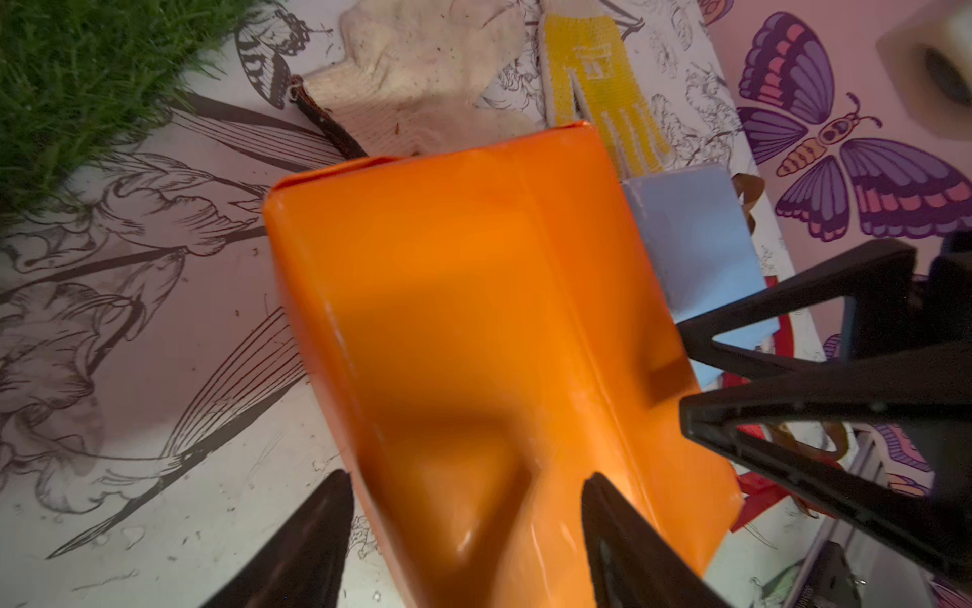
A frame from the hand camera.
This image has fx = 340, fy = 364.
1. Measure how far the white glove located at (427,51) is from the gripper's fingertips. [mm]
Distance is 263 mm.
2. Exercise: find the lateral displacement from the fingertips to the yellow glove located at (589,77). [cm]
11.4 cm right.
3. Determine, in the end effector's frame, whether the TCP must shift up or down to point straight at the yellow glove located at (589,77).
Move the gripper up.
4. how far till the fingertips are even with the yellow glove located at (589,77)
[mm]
Something like 319 mm.
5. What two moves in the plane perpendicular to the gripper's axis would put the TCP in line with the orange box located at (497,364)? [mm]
It's 8 mm right and 25 mm up in the gripper's frame.
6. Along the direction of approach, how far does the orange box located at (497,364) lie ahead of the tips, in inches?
I'd say 0.8 in.
